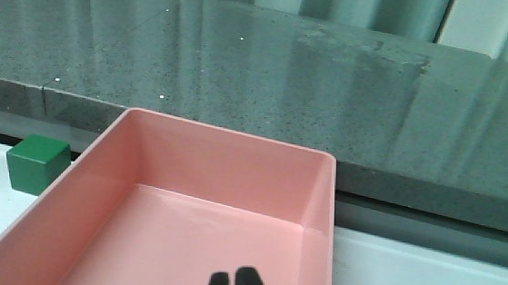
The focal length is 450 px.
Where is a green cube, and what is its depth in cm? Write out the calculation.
Pixel: (36, 161)
Endpoints: (11, 184), (57, 140)
Span in pixels = sqrt((57 - 11)^2 + (184 - 140)^2) = 64 px
True span: about 7.3 cm
Depth = focal length * true span / span in pixels = 450 * 7.3 / 64 = 51.3 cm
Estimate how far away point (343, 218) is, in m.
0.561
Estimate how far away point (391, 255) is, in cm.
53.4
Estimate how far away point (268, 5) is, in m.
1.075
